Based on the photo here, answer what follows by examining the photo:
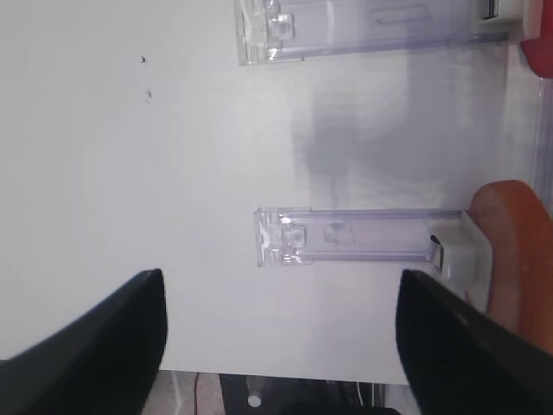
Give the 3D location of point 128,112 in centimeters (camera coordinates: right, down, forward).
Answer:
(-9.6, -4.9, 27.5)

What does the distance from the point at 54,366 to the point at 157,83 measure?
0.721ft

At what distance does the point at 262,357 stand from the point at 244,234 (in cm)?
9.6

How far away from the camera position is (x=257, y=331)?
0.304 meters

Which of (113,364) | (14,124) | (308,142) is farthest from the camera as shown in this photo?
(14,124)

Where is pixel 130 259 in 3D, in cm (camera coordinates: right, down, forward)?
(-10.6, 5.1, 30.6)

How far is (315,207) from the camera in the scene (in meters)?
0.272

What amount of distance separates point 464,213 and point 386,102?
3.12 inches

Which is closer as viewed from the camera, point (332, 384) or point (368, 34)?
point (368, 34)

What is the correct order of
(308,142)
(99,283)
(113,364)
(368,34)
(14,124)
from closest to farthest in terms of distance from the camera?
(113,364)
(368,34)
(308,142)
(14,124)
(99,283)

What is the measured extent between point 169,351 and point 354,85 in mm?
235

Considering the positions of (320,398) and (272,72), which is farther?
(320,398)

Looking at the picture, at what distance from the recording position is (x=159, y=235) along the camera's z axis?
11.67 inches

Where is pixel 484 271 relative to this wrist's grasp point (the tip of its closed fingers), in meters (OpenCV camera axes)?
(0.100, 0.012, 0.087)

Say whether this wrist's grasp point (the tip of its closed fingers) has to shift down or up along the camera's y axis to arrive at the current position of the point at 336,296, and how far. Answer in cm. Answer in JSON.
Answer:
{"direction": "down", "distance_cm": 4.6}

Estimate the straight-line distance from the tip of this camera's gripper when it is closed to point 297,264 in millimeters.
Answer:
166

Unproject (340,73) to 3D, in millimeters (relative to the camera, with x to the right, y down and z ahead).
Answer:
(37, -67, 247)

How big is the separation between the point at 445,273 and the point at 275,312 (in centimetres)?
12.3

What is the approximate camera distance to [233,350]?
0.312 metres

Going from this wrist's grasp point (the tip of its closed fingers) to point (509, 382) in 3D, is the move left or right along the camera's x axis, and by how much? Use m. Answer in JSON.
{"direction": "right", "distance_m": 0.035}

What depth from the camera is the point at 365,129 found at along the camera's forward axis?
0.253 metres

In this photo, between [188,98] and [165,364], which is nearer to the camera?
[188,98]

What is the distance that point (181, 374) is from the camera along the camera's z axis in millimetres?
328

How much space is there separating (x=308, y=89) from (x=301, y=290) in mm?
134

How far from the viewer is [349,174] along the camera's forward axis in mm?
262

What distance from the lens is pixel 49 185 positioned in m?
0.299

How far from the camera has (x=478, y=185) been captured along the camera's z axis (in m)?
0.252
